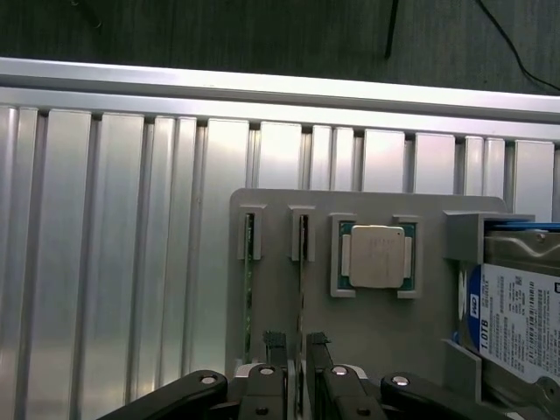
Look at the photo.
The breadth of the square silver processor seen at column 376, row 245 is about four centimetres.
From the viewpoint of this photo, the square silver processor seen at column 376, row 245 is twenty-four centimetres away.
